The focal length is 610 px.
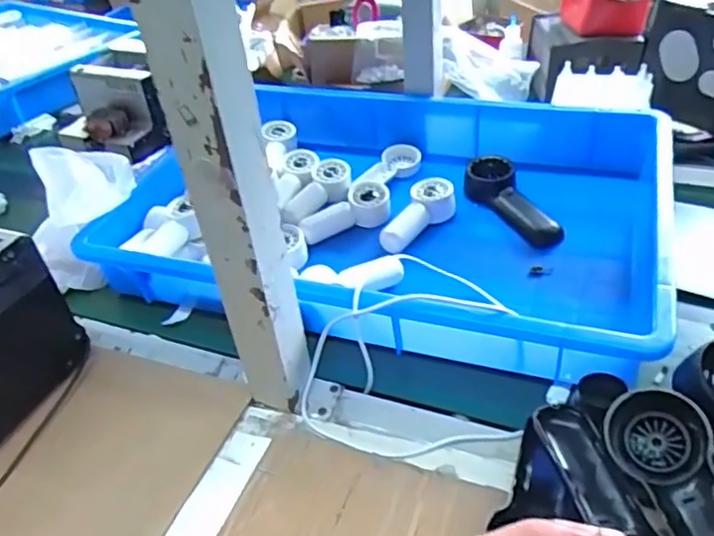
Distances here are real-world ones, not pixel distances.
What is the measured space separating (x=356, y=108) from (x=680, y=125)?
1.368ft

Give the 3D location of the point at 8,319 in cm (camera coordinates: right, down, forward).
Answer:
(-28.2, 4.2, 48.9)

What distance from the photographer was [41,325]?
1.704 feet

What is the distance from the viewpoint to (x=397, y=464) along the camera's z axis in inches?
17.96

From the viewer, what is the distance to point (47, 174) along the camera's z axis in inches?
24.78

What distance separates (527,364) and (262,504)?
0.24m

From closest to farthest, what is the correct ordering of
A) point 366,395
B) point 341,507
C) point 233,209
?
point 233,209
point 341,507
point 366,395

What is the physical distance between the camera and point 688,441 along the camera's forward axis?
0.41 meters

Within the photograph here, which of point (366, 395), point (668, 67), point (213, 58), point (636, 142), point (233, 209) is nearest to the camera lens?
point (213, 58)

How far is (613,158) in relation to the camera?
2.389ft

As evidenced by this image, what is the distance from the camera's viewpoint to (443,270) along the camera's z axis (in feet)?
2.05

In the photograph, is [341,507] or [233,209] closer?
[233,209]

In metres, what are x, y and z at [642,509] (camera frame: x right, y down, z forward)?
(0.179, 0.152, 0.381)

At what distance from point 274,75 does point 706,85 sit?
25.80 inches

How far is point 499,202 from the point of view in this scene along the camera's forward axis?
2.308 feet

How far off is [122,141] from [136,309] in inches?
11.22

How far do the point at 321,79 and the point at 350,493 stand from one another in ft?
2.02

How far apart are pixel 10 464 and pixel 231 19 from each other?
0.40 metres

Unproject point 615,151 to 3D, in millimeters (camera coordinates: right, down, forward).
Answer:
(308, -138, 725)

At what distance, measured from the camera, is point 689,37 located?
0.77 m

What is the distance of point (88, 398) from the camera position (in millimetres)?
542

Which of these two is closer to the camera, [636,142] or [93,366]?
[93,366]

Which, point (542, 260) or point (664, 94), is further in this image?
point (664, 94)
